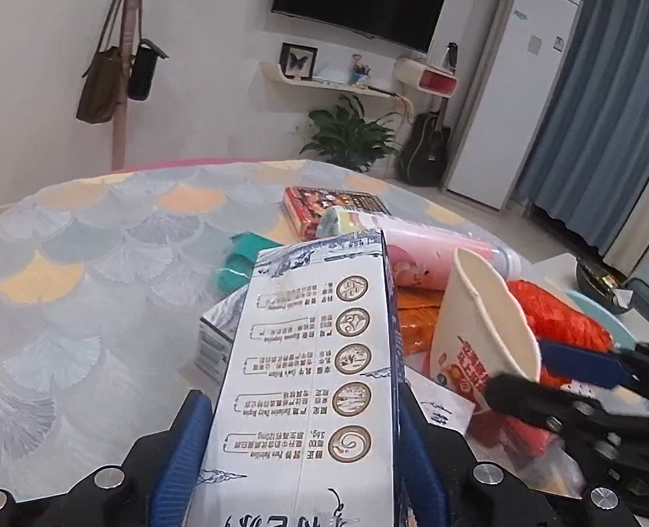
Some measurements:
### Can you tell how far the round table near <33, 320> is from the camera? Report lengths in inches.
It's roughly 7.3 inches from the lens.

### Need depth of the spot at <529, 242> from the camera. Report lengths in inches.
99.0 inches from the camera.

